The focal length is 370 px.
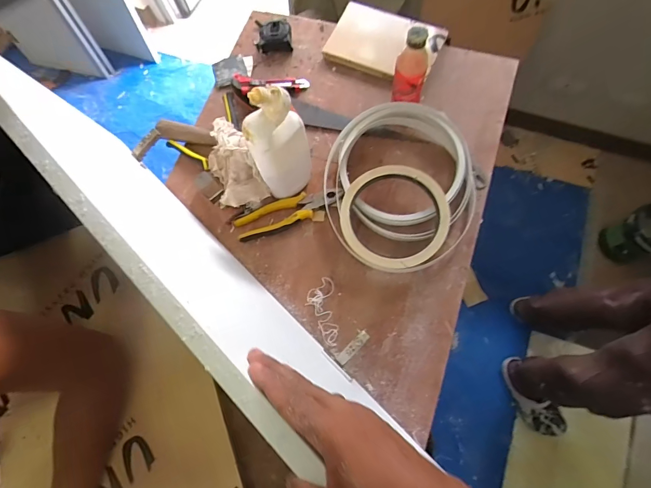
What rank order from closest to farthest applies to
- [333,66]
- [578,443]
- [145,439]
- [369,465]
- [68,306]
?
[369,465], [145,439], [68,306], [333,66], [578,443]

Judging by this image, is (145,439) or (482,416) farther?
(482,416)

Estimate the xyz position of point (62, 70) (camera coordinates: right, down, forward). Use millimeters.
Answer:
(-1317, -866, 1840)

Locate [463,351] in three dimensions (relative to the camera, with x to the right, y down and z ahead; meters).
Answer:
(0.485, 0.379, 1.298)

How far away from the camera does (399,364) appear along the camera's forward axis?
24.03 inches

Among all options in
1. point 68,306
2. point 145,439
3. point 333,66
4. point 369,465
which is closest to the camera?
point 369,465

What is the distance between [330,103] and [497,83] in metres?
0.35

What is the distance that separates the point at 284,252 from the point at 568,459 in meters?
1.18

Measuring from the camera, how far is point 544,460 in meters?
1.20

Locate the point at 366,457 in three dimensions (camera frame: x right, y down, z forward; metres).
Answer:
(0.026, 0.137, 0.236)

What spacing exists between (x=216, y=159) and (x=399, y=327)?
45.9 centimetres

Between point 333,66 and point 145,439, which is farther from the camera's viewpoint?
point 333,66

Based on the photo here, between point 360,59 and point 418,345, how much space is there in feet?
1.97

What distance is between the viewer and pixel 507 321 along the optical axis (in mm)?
1306

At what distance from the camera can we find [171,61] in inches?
71.11

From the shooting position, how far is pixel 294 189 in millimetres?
699

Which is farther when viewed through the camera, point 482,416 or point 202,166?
point 482,416

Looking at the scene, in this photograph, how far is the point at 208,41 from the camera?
184.5 cm

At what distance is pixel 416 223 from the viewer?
669 millimetres

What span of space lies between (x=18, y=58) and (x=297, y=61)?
1887mm

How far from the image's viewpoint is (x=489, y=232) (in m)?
1.45

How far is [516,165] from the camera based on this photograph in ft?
5.07

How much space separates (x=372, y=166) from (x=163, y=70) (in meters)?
1.56
